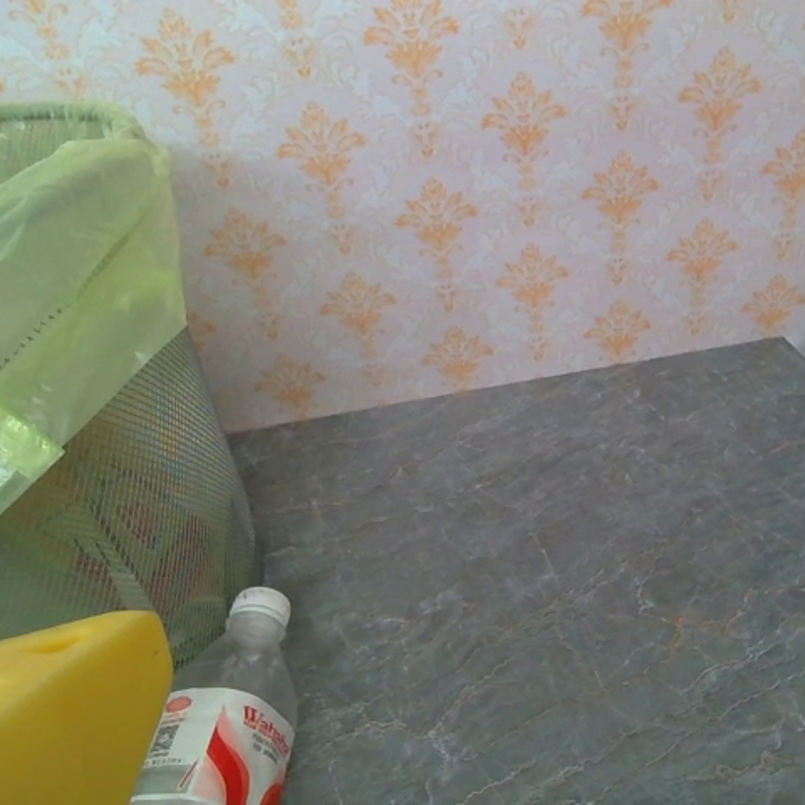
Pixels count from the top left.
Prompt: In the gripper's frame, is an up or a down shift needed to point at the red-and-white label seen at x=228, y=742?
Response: Down

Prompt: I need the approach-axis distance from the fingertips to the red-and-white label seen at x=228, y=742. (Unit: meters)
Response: Around 0.123 m

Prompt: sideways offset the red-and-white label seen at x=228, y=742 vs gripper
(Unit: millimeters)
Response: Left 117 mm

